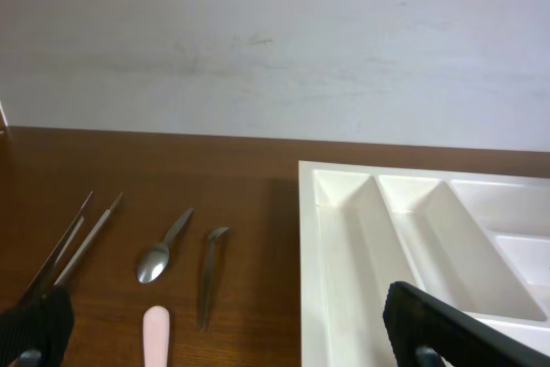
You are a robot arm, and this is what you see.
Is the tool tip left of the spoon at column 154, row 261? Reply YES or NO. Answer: NO
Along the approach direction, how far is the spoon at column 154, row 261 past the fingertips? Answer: Around 8 inches forward.
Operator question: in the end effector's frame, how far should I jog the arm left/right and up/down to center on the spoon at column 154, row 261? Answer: Go 3 inches left and 6 inches down.
